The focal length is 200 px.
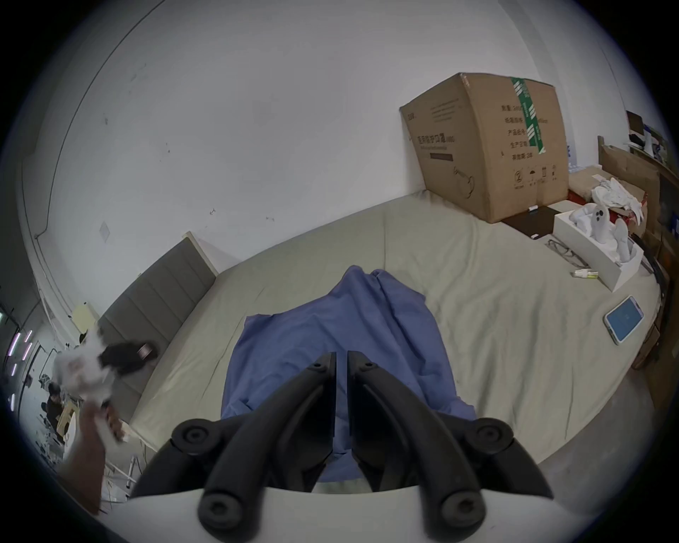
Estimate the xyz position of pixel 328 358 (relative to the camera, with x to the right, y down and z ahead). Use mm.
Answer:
(-6, 46, 100)

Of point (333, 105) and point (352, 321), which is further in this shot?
point (333, 105)

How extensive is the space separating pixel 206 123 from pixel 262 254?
0.893 meters

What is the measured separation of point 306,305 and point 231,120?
1.091 meters

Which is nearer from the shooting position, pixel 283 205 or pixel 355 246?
pixel 355 246

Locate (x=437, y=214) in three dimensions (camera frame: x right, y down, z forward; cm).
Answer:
(39.0, -22.7, 71.7)

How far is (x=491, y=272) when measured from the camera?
0.387m

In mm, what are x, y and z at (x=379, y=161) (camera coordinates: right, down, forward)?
(219, -598, 968)

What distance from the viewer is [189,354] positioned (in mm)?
587

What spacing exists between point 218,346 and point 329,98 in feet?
3.961

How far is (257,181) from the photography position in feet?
3.294

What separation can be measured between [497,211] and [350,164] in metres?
0.759

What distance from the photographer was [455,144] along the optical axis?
0.544 metres

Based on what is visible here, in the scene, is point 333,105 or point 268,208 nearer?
point 333,105

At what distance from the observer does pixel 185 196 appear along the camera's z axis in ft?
3.282

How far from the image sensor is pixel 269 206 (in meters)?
1.087

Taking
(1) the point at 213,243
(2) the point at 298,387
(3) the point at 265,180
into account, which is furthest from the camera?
(1) the point at 213,243

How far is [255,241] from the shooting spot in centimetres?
120.2

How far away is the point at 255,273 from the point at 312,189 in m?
0.546

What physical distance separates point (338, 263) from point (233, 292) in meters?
0.551

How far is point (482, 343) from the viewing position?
0.278 meters

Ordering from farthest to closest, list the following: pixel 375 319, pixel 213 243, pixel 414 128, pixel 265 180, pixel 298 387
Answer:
pixel 213 243
pixel 265 180
pixel 414 128
pixel 375 319
pixel 298 387

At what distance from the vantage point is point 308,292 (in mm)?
620
